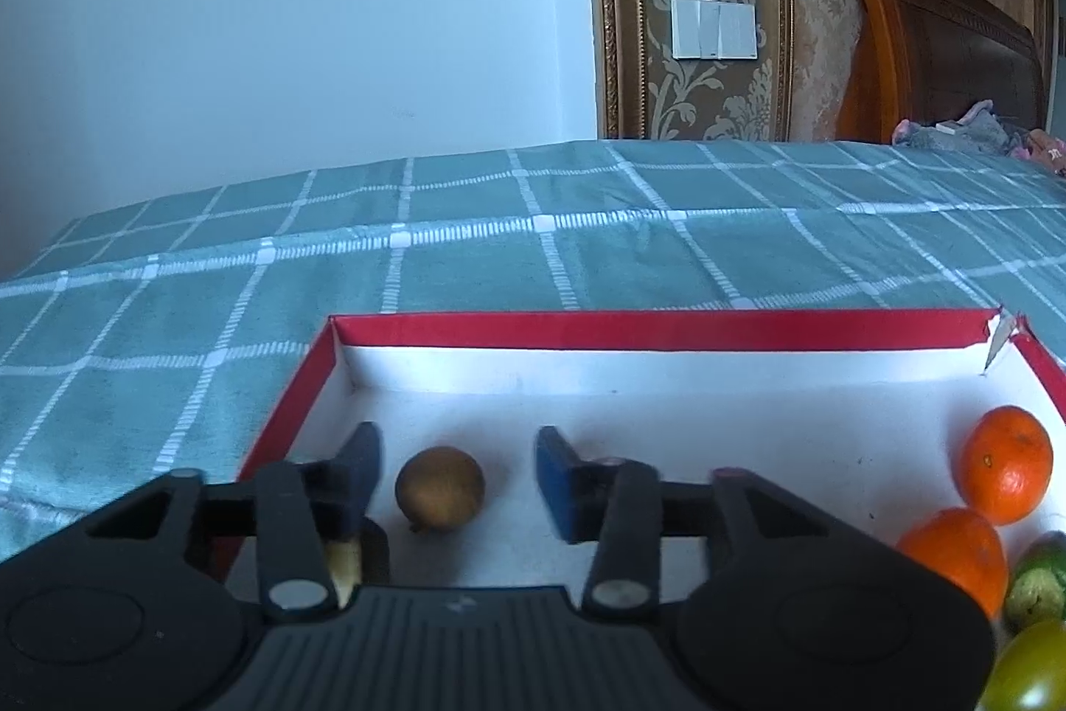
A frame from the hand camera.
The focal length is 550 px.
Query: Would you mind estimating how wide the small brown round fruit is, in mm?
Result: 27 mm
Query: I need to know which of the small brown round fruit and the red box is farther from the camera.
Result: The red box
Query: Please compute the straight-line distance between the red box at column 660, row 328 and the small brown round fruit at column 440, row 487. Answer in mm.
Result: 103 mm
